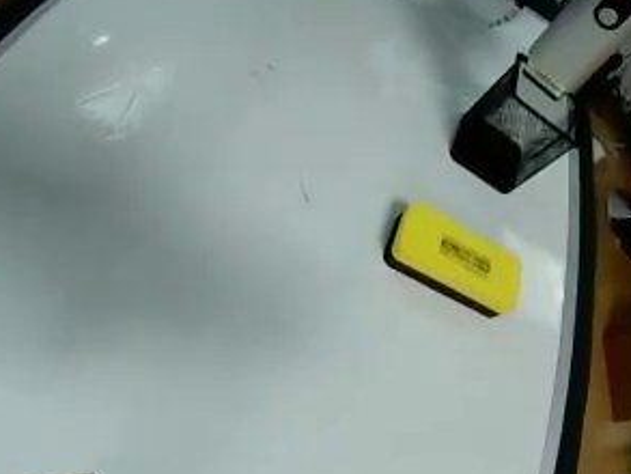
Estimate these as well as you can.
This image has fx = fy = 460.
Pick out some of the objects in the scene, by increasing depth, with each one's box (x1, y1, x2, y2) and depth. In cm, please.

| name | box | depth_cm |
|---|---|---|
| yellow whiteboard eraser | [385, 203, 521, 317] | 32.7 |
| black mesh pen holder | [450, 56, 577, 194] | 34.4 |

